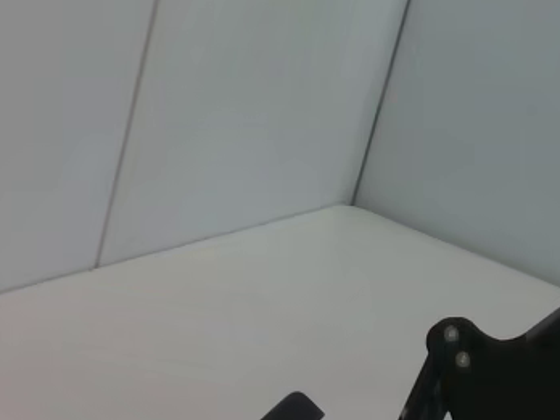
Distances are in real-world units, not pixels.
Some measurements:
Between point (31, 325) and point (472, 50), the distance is 51.7 cm.
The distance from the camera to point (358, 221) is 95.2 cm.
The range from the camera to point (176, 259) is 73.1 cm.
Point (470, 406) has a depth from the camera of 34.2 cm.
